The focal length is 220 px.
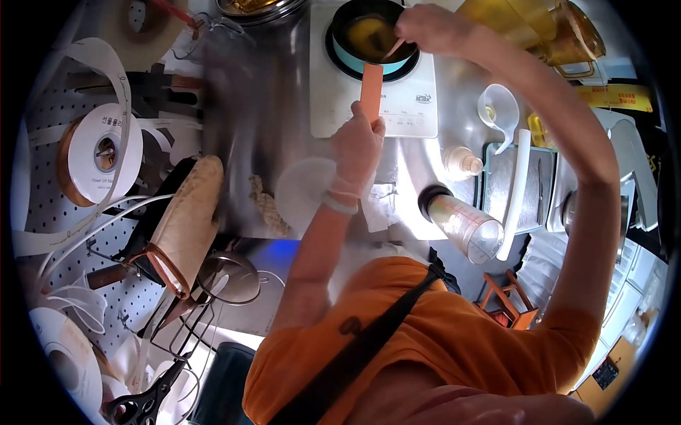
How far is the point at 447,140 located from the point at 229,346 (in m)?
0.716

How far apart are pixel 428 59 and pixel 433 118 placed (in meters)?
0.144

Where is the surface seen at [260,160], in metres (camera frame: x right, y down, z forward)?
(-0.306, -0.161, 0.754)

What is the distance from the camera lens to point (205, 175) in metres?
0.271

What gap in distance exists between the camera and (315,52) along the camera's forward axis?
382 millimetres

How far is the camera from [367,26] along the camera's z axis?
346 millimetres

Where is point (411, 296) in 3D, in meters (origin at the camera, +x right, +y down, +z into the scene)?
(0.103, 0.139, 0.297)

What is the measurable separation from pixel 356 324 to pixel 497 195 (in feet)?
1.730

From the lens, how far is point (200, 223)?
26.6cm

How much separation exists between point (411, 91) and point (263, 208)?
1.399ft

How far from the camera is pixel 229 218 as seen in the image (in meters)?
0.685

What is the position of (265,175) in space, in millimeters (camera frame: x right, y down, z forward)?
(-291, -106, 771)

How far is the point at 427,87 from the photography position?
0.406m

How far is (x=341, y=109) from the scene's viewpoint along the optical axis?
0.415 m

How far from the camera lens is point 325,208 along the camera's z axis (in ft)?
1.111

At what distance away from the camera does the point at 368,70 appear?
31.9 centimetres
